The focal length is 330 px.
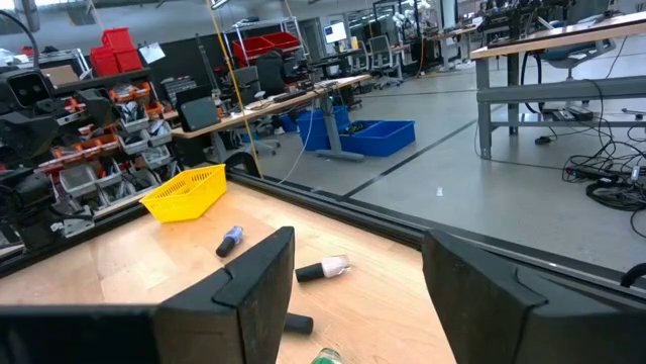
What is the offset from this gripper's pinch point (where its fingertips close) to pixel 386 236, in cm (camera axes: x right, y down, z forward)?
(6.5, 4.4, 29.4)

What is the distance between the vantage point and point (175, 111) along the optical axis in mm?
2410

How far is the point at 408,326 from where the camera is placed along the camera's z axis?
0.276 m

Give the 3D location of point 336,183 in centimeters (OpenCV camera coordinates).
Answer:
(10.4, -1.4, 282.7)

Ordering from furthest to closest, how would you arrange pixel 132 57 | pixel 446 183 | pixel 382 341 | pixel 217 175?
pixel 446 183, pixel 132 57, pixel 217 175, pixel 382 341

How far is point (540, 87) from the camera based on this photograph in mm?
2159

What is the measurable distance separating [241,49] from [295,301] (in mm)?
4581

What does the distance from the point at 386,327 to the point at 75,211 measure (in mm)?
711

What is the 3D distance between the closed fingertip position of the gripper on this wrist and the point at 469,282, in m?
0.041

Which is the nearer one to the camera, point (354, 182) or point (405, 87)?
point (354, 182)

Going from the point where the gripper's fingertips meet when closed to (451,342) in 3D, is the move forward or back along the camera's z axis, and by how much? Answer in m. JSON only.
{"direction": "back", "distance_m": 0.024}

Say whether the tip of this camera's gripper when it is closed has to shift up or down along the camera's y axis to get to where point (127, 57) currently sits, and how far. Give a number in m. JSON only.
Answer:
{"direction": "up", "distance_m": 0.805}

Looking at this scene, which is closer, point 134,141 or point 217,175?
point 217,175

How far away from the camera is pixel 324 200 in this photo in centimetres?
50.8

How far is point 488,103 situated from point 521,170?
1.790 feet

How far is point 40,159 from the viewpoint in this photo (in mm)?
555

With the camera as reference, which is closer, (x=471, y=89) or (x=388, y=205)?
(x=388, y=205)

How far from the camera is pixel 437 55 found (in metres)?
6.079

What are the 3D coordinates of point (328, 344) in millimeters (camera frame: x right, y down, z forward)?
(3, 136, 278)

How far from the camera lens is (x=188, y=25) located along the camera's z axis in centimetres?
442.2

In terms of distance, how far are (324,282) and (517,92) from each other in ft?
8.029

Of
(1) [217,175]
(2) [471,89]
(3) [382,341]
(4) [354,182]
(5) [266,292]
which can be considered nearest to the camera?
(5) [266,292]

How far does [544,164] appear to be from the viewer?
7.528 ft

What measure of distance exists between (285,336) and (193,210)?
1.226 feet

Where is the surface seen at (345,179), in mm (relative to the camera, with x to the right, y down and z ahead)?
(184, -50, 2852)

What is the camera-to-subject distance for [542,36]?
6.977ft

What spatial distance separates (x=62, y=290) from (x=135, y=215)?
0.235m
